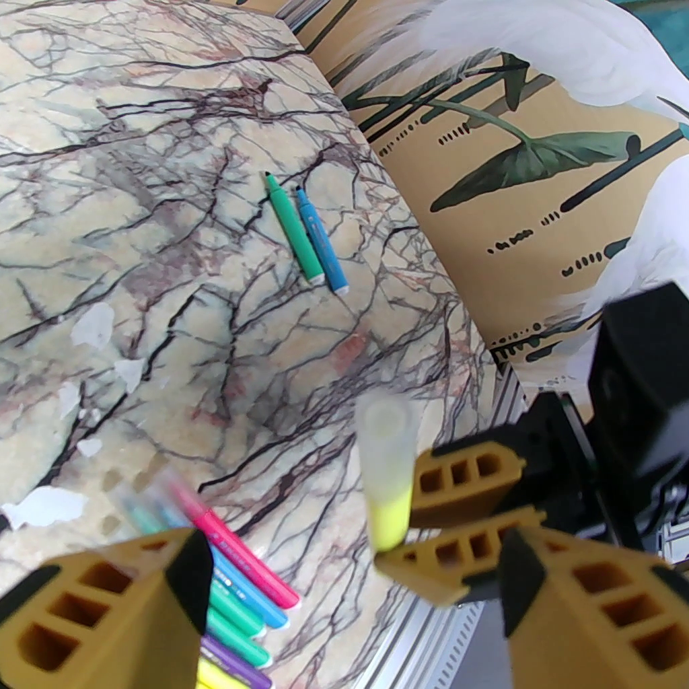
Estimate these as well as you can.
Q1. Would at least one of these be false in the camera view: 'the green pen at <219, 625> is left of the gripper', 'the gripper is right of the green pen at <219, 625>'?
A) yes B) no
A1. B) no

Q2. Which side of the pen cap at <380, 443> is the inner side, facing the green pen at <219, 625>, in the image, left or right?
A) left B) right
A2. A) left

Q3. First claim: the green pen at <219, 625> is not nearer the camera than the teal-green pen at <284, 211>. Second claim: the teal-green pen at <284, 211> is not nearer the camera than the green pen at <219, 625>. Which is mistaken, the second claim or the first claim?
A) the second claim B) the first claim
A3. B) the first claim

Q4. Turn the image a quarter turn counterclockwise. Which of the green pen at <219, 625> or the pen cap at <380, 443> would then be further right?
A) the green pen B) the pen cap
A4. A) the green pen

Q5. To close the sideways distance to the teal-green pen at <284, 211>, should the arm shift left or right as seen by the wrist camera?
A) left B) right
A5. A) left

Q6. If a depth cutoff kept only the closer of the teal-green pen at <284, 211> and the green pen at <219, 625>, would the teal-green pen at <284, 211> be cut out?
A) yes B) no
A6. A) yes

